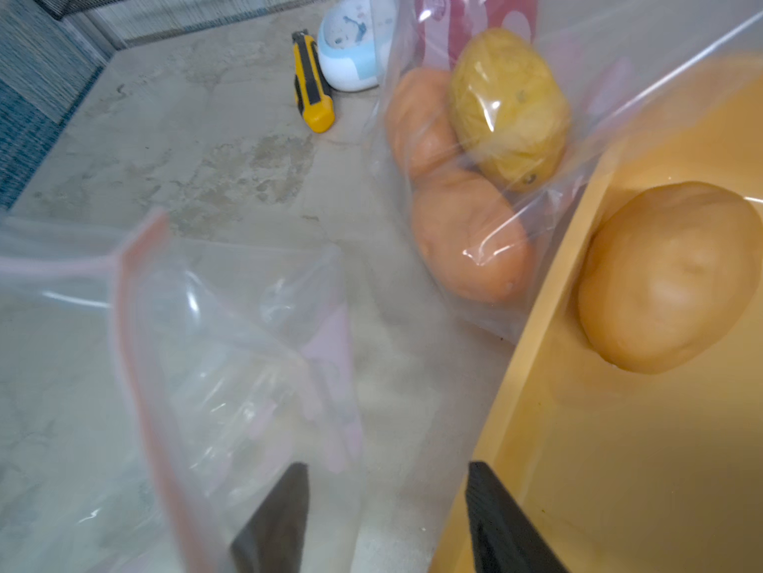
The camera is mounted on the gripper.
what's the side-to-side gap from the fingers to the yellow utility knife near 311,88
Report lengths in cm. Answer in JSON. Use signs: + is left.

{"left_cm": 8.0}

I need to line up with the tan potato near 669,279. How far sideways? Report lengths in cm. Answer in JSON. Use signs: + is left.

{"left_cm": -12.3}

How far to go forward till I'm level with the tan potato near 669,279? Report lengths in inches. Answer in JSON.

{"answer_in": 2.9}

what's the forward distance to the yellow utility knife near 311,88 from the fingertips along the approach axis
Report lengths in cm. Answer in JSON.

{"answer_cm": 32.9}

